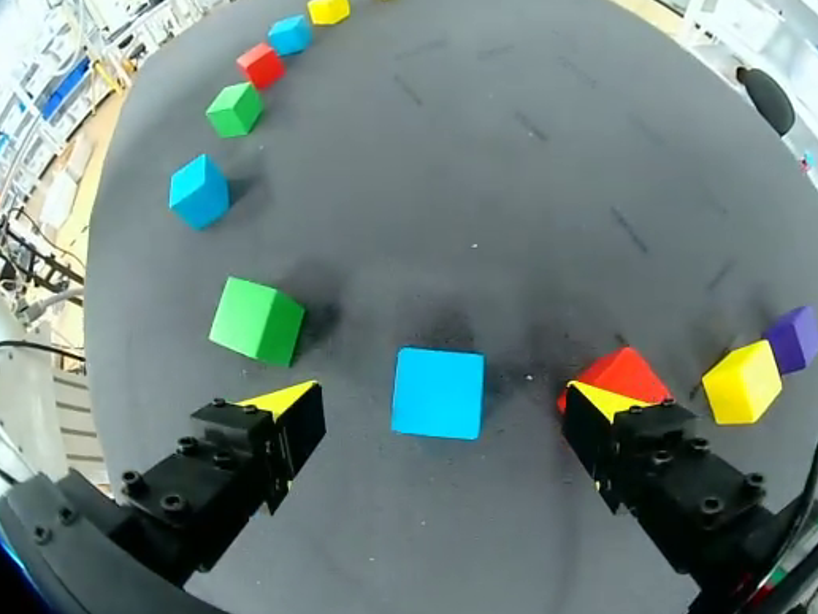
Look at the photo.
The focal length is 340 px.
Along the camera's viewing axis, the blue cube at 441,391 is 4.1 in out.
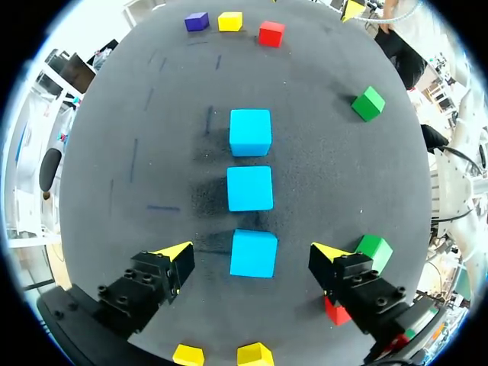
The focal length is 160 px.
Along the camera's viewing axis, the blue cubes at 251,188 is 4.2 in out.
